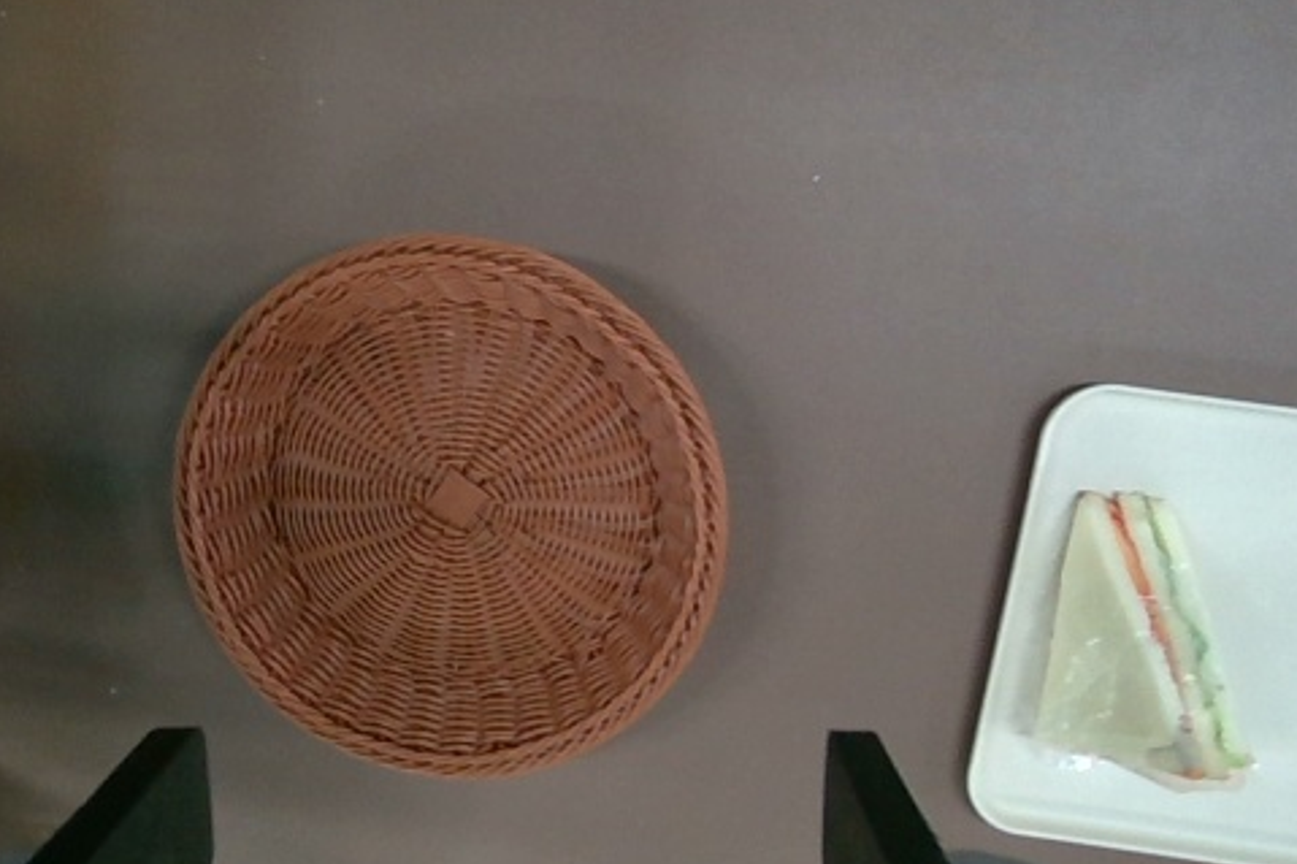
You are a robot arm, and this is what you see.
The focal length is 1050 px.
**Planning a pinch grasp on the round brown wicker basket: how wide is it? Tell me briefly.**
29.1 centimeters, roughly.

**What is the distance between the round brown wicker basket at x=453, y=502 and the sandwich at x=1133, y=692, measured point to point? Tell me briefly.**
36.3 centimeters or so.

